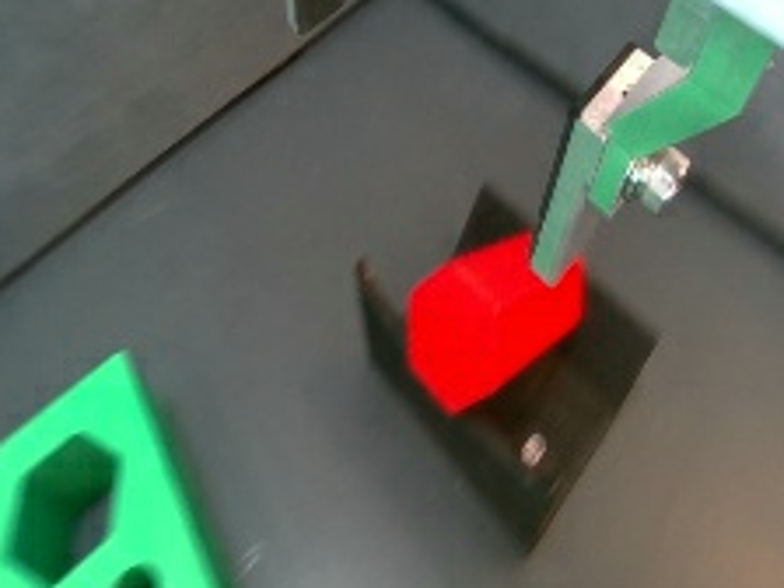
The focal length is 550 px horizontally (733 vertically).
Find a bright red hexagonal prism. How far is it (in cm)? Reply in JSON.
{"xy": [474, 323], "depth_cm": 23.2}
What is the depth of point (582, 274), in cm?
30.5
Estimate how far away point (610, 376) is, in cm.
29.9
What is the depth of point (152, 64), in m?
0.413
